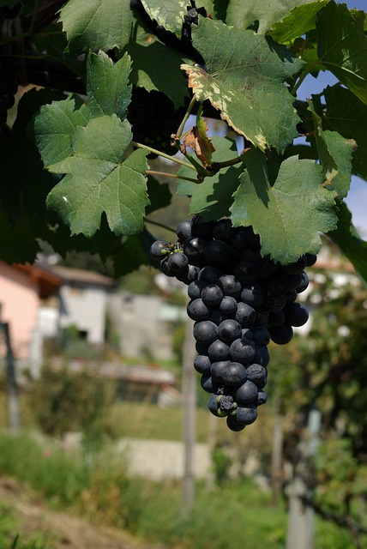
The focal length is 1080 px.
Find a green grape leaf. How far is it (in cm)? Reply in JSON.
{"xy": [245, 83], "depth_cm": 92.4}
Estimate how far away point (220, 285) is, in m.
0.937
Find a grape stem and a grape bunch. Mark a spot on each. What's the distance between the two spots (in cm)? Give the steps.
Grape stem: at (163, 154), depth: about 92.9 cm
Grape bunch: at (233, 310), depth: about 93.0 cm
Offset in the image plane: about 14.7 cm
Depth offset = 93.0 - 92.9 = 0.1 cm
Total distance = sqrt(offset in the image plane^2 + depth offset^2) = sqrt(14.7^2 + 0.1^2) = 14.7 cm
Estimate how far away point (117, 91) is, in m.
0.925
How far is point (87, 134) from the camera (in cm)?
93.5
